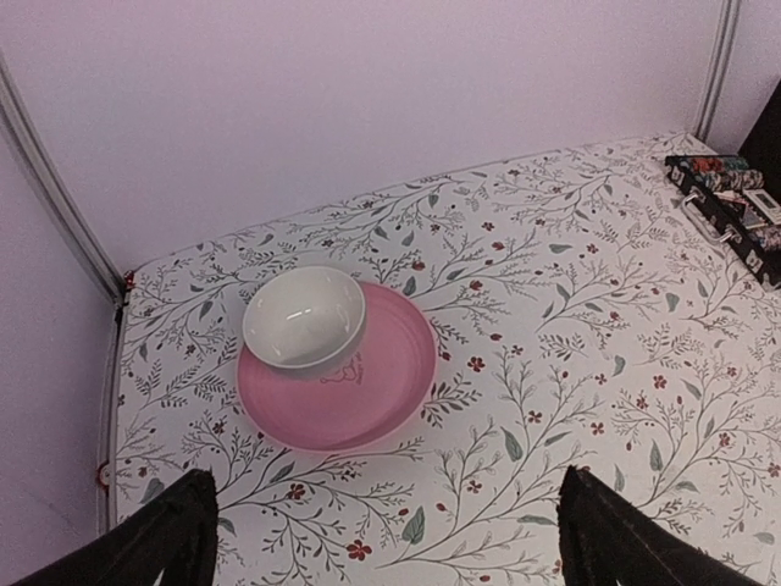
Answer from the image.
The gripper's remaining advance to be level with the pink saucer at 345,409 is 227 mm.
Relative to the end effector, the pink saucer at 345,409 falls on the left.
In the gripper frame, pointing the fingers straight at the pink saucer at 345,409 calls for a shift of 39 mm left and 177 mm down.
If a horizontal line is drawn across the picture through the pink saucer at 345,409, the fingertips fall below it.
